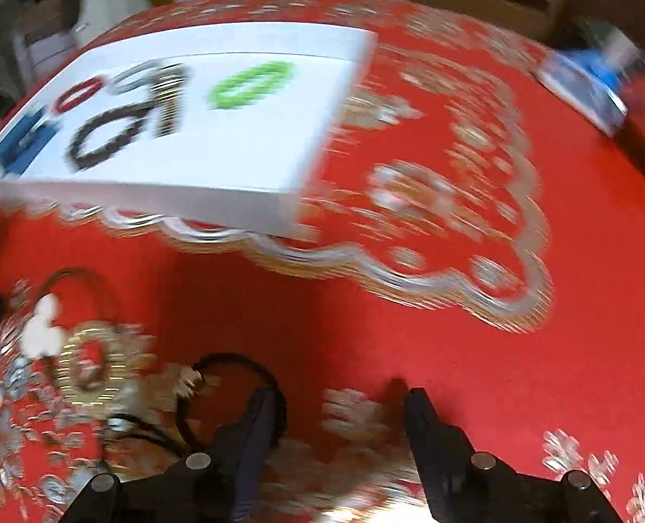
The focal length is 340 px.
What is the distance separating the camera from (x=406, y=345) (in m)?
0.135

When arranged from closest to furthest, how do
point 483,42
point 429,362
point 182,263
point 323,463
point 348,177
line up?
1. point 323,463
2. point 429,362
3. point 182,263
4. point 348,177
5. point 483,42

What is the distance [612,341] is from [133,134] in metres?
0.341

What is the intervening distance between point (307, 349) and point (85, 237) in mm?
149

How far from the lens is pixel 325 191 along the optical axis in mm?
177

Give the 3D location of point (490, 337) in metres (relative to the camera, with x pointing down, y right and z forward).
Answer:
(0.033, 0.077, 0.137)

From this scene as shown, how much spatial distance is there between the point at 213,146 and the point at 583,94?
1.227ft

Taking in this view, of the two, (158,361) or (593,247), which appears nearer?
(158,361)

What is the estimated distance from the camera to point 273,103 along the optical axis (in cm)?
21.9

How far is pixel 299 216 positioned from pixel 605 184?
25.7 centimetres

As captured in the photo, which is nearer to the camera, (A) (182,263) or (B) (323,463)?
(B) (323,463)

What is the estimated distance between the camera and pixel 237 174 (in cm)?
18.2

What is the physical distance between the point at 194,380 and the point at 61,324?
0.289 ft

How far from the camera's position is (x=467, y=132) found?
0.214 metres

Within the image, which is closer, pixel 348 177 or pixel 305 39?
pixel 348 177

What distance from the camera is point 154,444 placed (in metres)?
0.110

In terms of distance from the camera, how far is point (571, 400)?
120 millimetres

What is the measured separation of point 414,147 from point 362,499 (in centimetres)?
19.5

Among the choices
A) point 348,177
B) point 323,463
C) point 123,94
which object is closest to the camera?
point 323,463

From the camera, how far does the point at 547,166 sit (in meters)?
0.205

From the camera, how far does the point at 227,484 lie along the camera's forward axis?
2.58 inches

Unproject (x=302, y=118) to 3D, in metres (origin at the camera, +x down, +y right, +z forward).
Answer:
(-0.097, -0.014, 0.210)

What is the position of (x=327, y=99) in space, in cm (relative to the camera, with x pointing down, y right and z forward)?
(-11.9, 0.3, 22.3)
